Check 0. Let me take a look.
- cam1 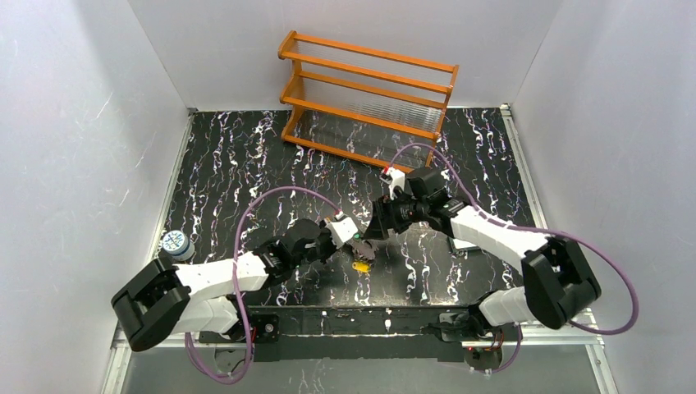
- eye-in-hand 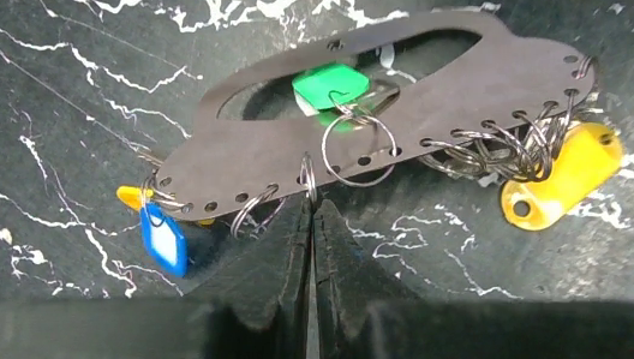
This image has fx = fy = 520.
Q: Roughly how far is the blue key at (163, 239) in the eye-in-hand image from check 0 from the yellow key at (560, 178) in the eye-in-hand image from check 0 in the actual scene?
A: 146mm
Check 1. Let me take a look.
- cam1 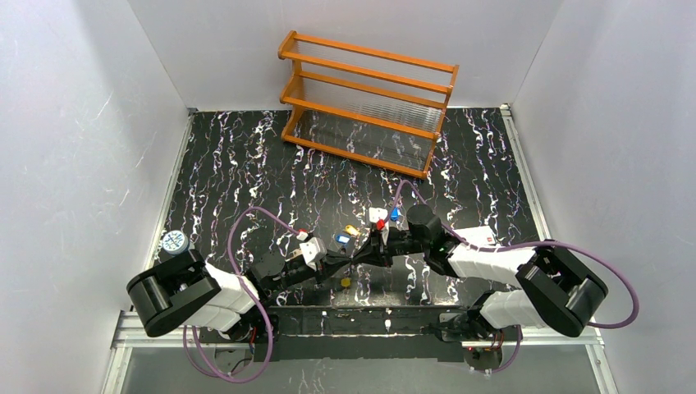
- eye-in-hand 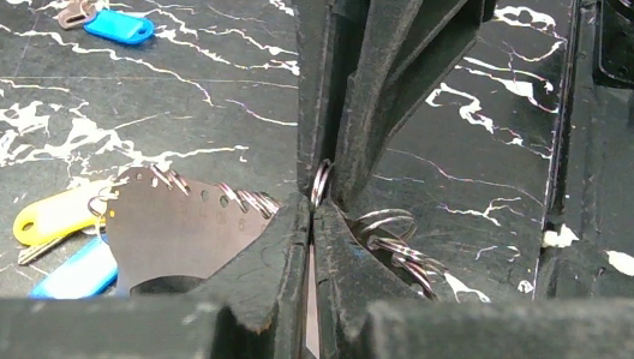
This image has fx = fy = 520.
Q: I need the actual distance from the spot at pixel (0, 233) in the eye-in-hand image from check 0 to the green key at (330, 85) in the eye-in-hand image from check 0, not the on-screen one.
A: 178mm
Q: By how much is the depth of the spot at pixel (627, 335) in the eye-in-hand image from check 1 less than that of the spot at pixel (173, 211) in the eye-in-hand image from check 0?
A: 148mm
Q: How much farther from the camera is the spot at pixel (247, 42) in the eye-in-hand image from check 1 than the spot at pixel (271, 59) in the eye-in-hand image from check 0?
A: 119mm
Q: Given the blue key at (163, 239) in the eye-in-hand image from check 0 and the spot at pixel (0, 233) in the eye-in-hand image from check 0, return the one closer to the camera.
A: the blue key at (163, 239) in the eye-in-hand image from check 0
